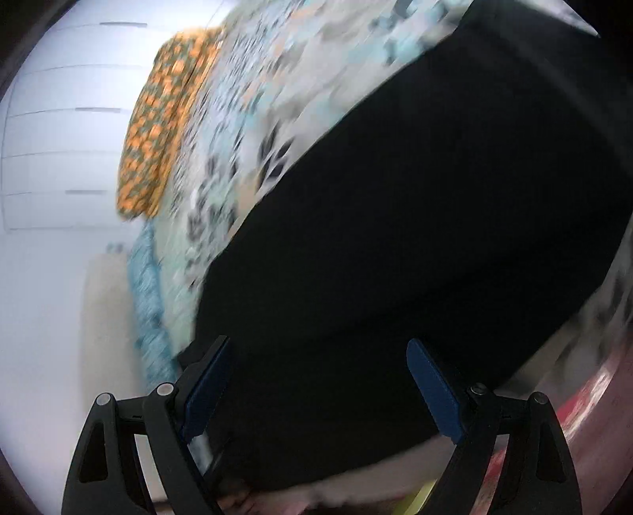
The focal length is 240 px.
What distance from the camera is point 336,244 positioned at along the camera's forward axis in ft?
0.530

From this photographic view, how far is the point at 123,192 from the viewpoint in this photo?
81.0 cm

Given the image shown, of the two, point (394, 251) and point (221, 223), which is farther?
point (221, 223)

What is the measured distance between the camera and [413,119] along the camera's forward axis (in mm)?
115

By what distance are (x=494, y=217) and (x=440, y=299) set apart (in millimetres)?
49

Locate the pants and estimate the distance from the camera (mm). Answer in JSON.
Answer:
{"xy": [415, 246], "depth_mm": 120}

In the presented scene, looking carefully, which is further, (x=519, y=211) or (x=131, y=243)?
(x=131, y=243)

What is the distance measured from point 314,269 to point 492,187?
0.419 ft

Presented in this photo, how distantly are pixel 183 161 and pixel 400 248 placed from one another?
2.730 feet

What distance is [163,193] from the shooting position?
3.337 ft

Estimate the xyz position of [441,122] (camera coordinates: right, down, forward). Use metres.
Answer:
(0.066, -0.081, 0.102)

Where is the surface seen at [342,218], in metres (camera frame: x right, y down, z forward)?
(0.015, -0.035, 0.157)

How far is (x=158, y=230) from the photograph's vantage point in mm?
1046

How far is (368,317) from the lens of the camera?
14.3 cm

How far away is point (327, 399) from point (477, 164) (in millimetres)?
182

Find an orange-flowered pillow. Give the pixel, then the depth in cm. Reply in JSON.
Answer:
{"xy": [158, 119], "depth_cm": 67.5}

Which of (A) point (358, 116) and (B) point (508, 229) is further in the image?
(A) point (358, 116)

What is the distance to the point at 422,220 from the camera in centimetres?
11.7

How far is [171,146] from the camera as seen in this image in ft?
2.698

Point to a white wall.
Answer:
(59, 139)
